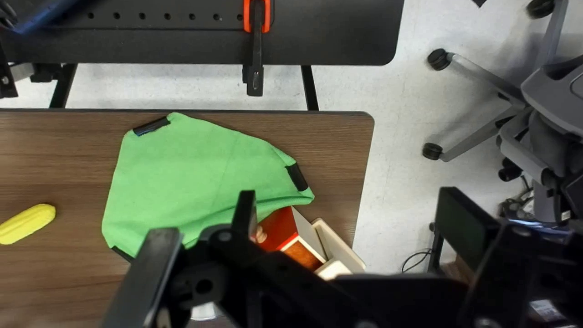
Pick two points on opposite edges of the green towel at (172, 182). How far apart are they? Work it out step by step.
Real span ≈ 26.6 cm
Edges: (105, 207), (273, 146)
Span in pixels = √((273 − 105)² + (207 − 146)²) = 179 px
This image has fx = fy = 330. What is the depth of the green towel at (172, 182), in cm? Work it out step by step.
Depth = focal length × real span / span in pixels = 330 × 26.6 / 179 = 49.0 cm
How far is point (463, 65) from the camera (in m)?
1.132
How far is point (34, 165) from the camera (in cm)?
45.7
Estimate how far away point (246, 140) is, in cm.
47.5
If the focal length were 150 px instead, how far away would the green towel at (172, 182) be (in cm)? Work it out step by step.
Depth = focal length × real span / span in pixels = 150 × 26.6 / 179 = 22.3 cm
